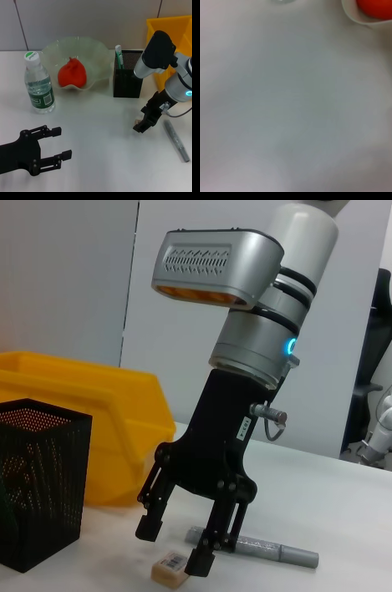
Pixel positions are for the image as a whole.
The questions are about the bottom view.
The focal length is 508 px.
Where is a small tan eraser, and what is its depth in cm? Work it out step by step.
Pixel: (170, 569)
Edges: (156, 562), (189, 577)
Size in pixels = √((189 - 156)² + (577 - 562)²) = 36 px
Real size ≈ 2.8 cm
Depth = focal length · real size / size in pixels = 508 · 2.8 / 36 = 39.5 cm
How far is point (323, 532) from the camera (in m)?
0.52
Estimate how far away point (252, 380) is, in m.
0.37
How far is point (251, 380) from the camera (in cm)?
37.3
